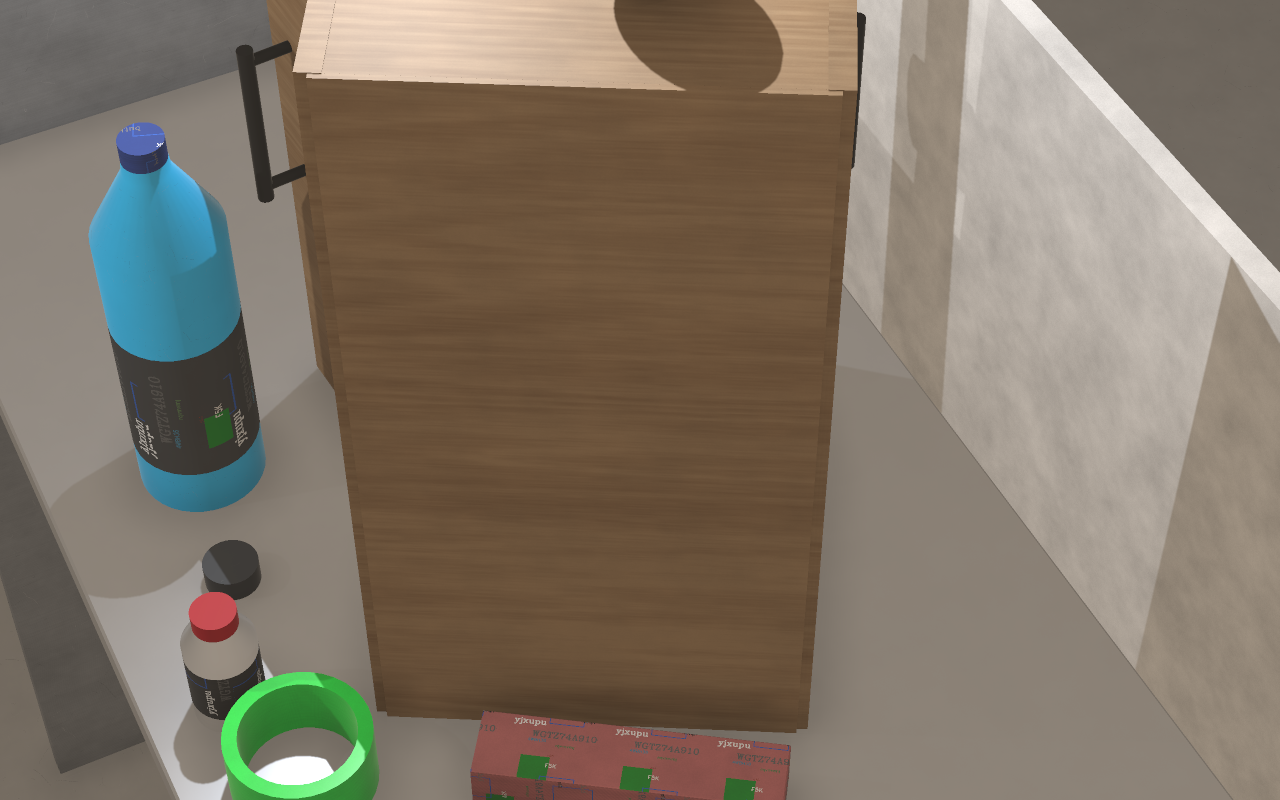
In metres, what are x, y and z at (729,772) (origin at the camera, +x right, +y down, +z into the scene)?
(0.056, 0.232, 1.665)

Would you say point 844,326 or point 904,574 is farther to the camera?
point 844,326

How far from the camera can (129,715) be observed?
2.677 metres

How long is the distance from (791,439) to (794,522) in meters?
0.075

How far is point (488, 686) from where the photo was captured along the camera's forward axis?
1709 millimetres

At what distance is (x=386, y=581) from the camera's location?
163.2cm

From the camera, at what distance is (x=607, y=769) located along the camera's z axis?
166.7 centimetres

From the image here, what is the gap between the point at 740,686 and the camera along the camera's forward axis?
1.695 meters

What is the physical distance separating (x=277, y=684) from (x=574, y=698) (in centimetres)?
18.9

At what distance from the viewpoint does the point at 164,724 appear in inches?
68.35

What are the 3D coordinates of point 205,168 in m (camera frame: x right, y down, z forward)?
(-0.339, -0.180, 2.083)

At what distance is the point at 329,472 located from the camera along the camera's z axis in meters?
1.877

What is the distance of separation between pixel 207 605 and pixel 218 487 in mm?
178

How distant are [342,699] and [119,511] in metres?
0.262

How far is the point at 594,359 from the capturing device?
147.1 cm

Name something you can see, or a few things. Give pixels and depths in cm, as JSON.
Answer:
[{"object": "cap", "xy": [232, 569], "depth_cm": 179.7}]

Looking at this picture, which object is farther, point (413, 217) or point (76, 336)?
point (76, 336)

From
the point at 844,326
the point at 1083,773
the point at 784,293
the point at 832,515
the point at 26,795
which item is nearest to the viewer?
the point at 784,293
